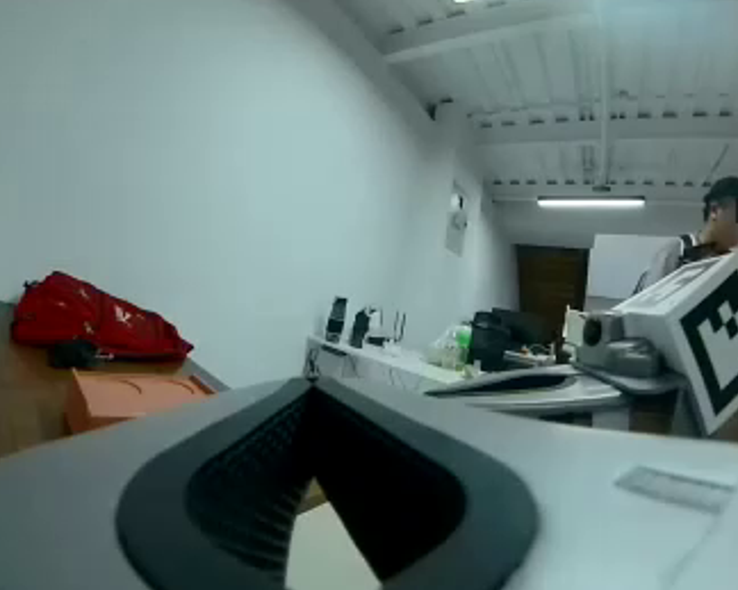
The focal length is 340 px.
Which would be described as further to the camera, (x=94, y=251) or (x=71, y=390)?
(x=94, y=251)

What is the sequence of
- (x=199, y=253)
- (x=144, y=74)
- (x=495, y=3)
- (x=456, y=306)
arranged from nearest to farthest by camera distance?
(x=144, y=74) < (x=199, y=253) < (x=495, y=3) < (x=456, y=306)

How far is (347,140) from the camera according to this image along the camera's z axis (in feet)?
6.31

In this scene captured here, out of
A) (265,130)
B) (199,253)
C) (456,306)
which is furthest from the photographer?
(456,306)

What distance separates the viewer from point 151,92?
92.3 centimetres

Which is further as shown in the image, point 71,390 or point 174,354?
point 174,354

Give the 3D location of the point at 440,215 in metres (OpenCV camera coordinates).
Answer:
(0.600, -0.638, 2.796)

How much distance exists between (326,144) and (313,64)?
454 mm

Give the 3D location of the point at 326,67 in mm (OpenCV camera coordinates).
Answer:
(-199, -1279, 1657)

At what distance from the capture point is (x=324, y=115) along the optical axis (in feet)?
5.62

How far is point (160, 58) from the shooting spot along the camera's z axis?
0.91m

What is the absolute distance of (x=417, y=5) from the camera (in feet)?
5.85

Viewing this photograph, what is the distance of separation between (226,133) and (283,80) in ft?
1.51

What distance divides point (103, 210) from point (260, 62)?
3.221 feet

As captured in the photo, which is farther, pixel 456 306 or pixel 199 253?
pixel 456 306

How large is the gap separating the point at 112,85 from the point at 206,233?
67.4 centimetres

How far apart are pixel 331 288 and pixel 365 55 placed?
156.4cm

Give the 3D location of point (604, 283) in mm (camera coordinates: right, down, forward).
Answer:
(3525, -44, 4886)

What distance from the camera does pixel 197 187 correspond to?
46.68 inches

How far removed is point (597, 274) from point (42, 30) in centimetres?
624.4

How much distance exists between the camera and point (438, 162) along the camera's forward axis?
2.86 m

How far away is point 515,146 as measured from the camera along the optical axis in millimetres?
3326

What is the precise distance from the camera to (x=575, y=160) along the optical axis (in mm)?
3688
